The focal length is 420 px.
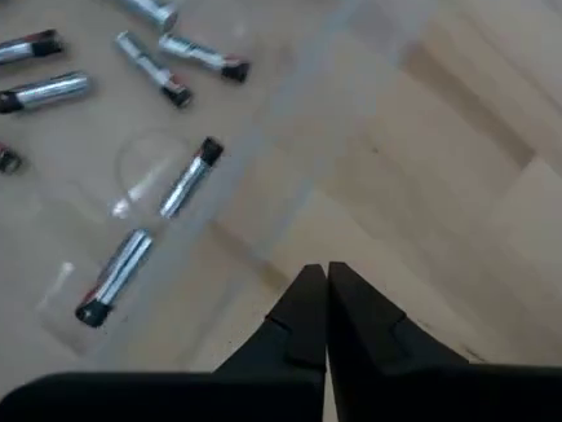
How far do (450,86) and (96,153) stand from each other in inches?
7.19

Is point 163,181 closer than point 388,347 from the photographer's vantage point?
No

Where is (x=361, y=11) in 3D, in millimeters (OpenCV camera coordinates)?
(41, -102, 213)

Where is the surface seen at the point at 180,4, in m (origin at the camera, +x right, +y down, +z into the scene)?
(-0.050, -0.102, 0.205)

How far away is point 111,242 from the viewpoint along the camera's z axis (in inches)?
8.07

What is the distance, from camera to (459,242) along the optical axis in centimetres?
22.0

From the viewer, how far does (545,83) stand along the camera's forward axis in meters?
0.22

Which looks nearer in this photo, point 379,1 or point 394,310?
point 394,310

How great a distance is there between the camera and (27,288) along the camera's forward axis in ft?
0.66

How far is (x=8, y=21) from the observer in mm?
198

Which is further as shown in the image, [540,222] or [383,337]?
[540,222]

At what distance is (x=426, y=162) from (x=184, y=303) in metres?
0.14

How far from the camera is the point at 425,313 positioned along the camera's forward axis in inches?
8.62

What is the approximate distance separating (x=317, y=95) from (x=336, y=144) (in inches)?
1.05

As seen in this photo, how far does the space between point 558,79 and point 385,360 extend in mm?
229

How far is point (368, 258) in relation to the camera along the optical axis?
216mm

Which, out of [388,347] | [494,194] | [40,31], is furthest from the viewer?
[494,194]

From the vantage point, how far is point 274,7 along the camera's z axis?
0.685 feet

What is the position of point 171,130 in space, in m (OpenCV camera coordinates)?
(-0.054, -0.040, 0.206)

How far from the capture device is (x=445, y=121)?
0.22 m

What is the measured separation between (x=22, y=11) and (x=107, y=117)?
65mm

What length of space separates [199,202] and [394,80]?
117 millimetres

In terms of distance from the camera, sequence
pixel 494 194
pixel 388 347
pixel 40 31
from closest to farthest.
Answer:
pixel 388 347 → pixel 40 31 → pixel 494 194
